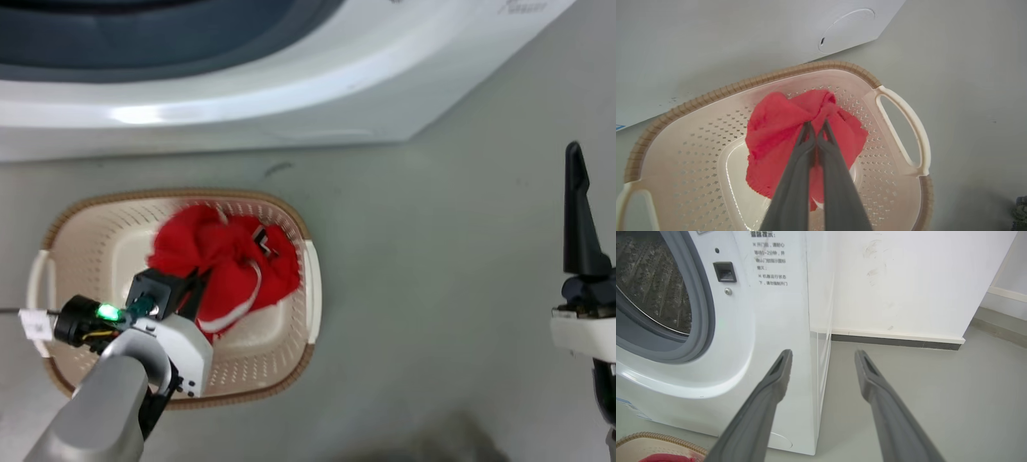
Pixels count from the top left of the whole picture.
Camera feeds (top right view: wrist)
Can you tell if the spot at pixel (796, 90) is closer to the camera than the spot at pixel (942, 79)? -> yes
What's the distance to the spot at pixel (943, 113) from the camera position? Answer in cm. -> 37.7
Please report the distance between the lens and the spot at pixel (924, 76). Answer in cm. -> 39.3
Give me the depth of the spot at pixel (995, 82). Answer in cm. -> 41.1
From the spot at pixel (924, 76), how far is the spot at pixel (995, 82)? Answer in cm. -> 22.0
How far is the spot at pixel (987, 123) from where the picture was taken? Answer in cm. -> 38.2
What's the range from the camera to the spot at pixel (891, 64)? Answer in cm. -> 39.2
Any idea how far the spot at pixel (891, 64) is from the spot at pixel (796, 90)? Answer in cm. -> 27.9
